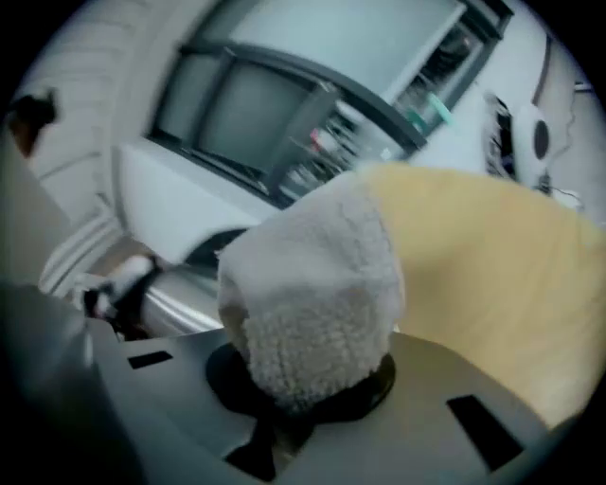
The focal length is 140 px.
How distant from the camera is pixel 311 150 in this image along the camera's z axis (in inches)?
33.75

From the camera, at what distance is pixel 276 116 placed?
2.786 feet

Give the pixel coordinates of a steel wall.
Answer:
(174,307)
